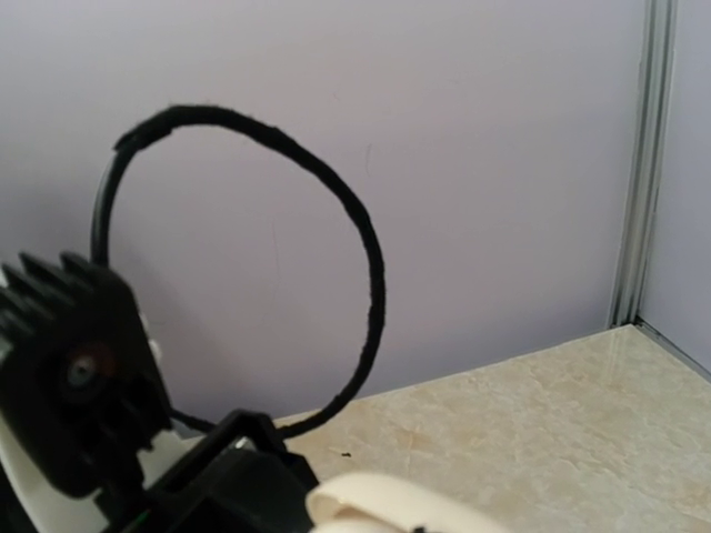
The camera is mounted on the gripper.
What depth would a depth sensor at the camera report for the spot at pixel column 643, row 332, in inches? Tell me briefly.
Roughly 31.0in.

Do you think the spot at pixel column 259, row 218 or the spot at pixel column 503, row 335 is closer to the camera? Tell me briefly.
The spot at pixel column 259, row 218, it seems.

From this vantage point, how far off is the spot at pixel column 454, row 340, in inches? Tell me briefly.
Looks like 30.9in.

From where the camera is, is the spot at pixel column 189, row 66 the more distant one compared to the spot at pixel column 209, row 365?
no

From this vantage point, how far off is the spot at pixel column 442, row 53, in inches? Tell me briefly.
Roughly 24.0in.

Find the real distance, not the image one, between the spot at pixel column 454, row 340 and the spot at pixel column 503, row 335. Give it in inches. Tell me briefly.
Approximately 3.3in.

